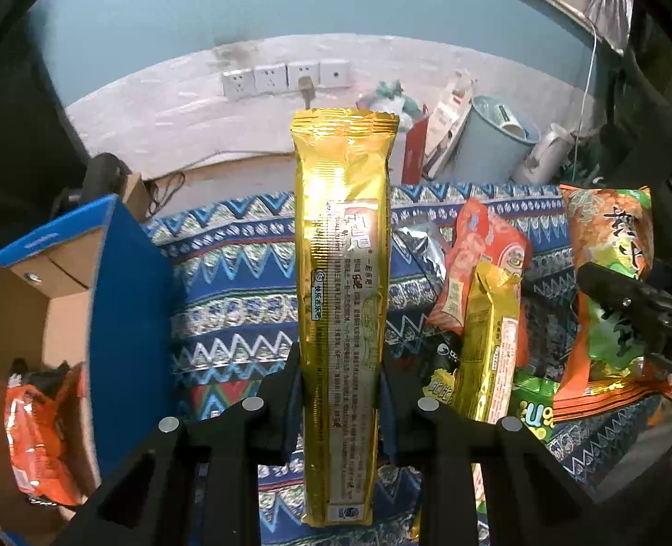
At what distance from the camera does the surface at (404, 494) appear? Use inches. The surface at (404, 494) sits 6.6 in from the camera.
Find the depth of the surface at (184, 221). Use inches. The distance from the camera to the surface at (184, 221) is 10.2 in.
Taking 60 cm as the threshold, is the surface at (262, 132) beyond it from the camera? Yes.
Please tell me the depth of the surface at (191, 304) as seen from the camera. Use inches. From where the picture was taken, the surface at (191, 304) is about 8.8 in away.
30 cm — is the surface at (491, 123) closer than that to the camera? No.
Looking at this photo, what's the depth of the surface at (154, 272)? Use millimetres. In this image, the depth of the surface at (154, 272) is roughly 204 mm.
